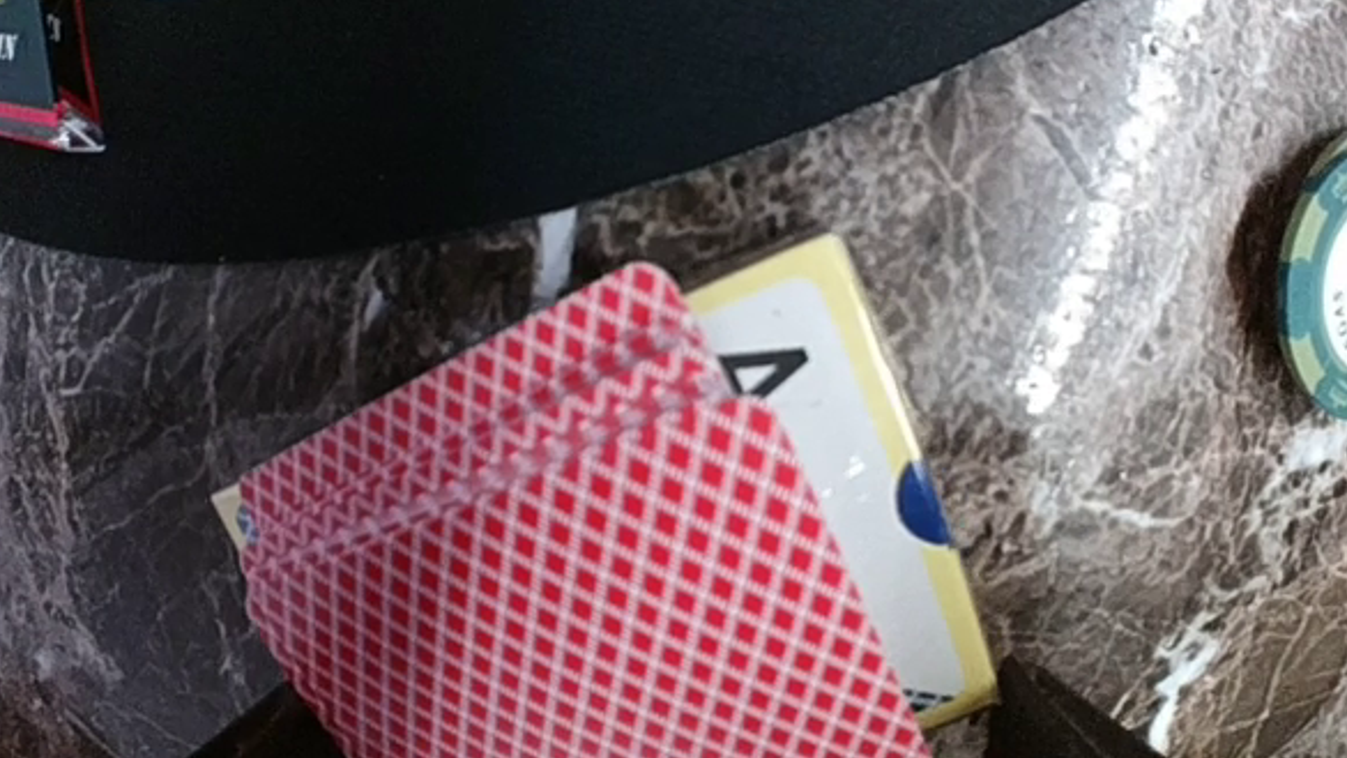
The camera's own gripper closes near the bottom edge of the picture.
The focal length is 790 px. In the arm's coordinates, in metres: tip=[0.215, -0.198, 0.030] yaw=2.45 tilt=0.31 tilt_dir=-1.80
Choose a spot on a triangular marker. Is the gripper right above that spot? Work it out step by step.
Triangular marker: pixel (8, 35)
Spot straight below the gripper: (664, 728)
Offset right in the picture ≈ -0.119 m
Offset up in the picture ≈ 0.103 m
Picture right, in the arm's axes = (cos(yaw), sin(yaw)) = (cos(2.45), sin(2.45)) = (-0.770, 0.638)
Picture up, in the arm's axes = (-sin(yaw), cos(yaw)) = (-0.638, -0.770)
Move = offset right × picture right + offset up × picture up = -0.119 × (-0.770, 0.638) + 0.103 × (-0.638, -0.770) = (0.026, -0.155) m
Target = tip + move = (0.215, -0.198) + (0.026, -0.155) = (0.241, -0.353) m
Distance to move = √(0.026² + (-0.155)²) = 0.157 m
Lined up (within 0.02 m)? 0.157 ≥ 0.02, so no
